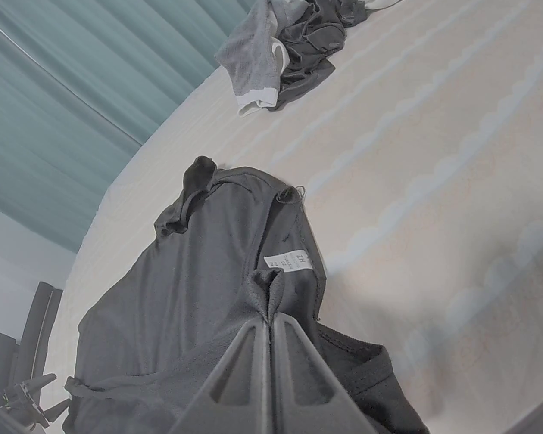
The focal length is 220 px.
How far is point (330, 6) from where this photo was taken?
0.32 metres

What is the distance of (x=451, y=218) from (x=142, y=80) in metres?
1.75

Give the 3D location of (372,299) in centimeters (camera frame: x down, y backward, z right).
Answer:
(5.3, -13.2, 6.4)

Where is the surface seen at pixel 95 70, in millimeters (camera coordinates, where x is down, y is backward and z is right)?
(-971, -1056, -1181)

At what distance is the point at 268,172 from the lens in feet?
0.87

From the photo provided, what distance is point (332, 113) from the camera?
0.25 meters

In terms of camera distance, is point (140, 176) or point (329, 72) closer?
point (329, 72)

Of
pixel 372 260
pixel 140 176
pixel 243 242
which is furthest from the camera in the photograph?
pixel 140 176

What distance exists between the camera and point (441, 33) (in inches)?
7.54

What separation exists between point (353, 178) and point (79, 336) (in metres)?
0.66

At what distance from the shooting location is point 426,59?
0.630 feet

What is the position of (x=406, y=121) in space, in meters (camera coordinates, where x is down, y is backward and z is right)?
(-0.086, -0.177, 0.125)

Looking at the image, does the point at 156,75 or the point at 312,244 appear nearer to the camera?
the point at 312,244

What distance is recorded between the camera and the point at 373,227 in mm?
156

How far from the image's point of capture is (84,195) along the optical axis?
1.64 m

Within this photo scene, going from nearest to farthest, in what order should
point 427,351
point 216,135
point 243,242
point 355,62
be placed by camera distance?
point 427,351 → point 243,242 → point 355,62 → point 216,135

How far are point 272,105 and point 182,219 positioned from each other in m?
0.22

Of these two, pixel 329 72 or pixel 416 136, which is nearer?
pixel 416 136

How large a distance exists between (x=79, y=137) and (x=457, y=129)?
6.793 ft

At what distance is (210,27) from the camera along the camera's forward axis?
44.33 inches

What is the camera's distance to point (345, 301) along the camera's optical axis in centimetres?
14.2

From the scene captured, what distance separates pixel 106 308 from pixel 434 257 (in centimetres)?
51.6

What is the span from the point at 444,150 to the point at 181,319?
0.29m
